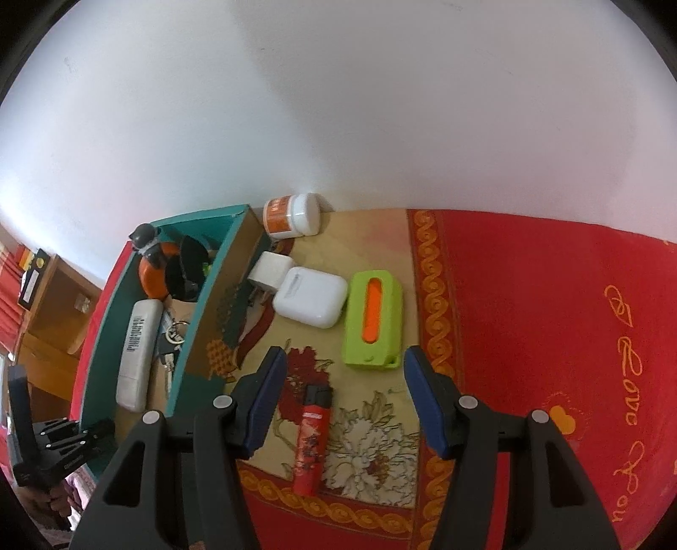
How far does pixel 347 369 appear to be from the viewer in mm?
179

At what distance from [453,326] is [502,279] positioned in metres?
0.06

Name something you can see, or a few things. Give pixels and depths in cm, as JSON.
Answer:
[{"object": "white earbud case", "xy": [311, 295], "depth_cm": 19.3}, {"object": "red lighter", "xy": [312, 444], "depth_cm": 14.6}, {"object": "white plug", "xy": [270, 270], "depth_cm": 21.5}, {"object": "small jar", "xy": [292, 216], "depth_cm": 22.2}, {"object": "flowered cloth", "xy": [372, 423], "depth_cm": 15.6}, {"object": "green case", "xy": [372, 319], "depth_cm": 17.5}]

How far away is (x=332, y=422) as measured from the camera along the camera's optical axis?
162 millimetres

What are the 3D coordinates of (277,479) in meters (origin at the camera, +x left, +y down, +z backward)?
(0.049, 0.143, -0.146)

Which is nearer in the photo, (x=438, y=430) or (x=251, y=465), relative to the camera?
(x=438, y=430)

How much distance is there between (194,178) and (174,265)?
0.320ft

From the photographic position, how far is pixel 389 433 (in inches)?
5.88

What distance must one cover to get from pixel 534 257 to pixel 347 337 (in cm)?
17.3

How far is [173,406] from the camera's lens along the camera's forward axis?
13.6 centimetres

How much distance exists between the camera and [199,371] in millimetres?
164

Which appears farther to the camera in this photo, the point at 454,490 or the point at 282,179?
the point at 282,179

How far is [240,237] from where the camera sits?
206 millimetres

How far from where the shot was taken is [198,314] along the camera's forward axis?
16.9 cm

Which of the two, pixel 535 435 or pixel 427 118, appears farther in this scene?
pixel 427 118

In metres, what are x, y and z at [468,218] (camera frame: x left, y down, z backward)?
(-0.114, -0.060, -0.214)

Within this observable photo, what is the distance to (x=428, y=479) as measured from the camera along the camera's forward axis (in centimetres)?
12.6

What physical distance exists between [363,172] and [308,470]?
0.23 meters
